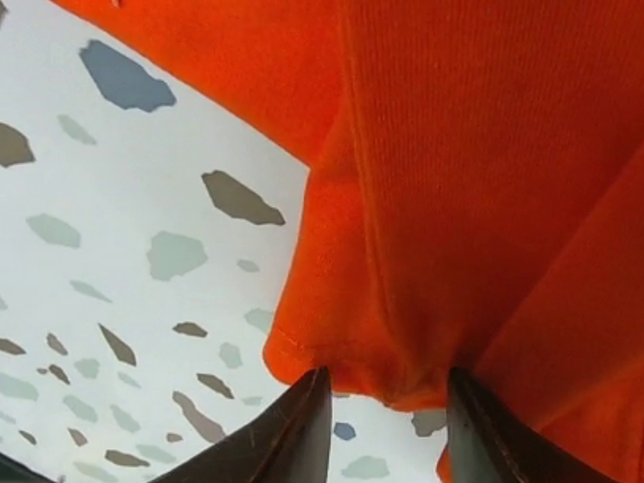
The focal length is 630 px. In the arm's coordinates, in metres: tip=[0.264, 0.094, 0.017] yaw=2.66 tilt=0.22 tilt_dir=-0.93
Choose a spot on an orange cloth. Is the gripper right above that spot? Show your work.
Orange cloth: pixel (592, 138)
Where the gripper would land: (386, 382)
Offset right in the picture ≈ 0.032 m
Offset up in the picture ≈ 0.072 m
Picture right, in the arm's axes = (cos(yaw), sin(yaw)) = (cos(2.66), sin(2.66)) = (-0.886, 0.463)
Picture up, in the arm's axes = (-sin(yaw), cos(yaw)) = (-0.463, -0.886)
Move = offset right · picture right + offset up · picture up = 0.032 · (-0.886, 0.463) + 0.072 · (-0.463, -0.886) = (-0.062, -0.049) m
Target = tip + move = (0.264, 0.094) + (-0.062, -0.049) = (0.202, 0.045) m
Distance to move = √((-0.062)² + (-0.049)²) = 0.079 m
Lined up (within 0.02 m)? 0.079 ≥ 0.02, so no
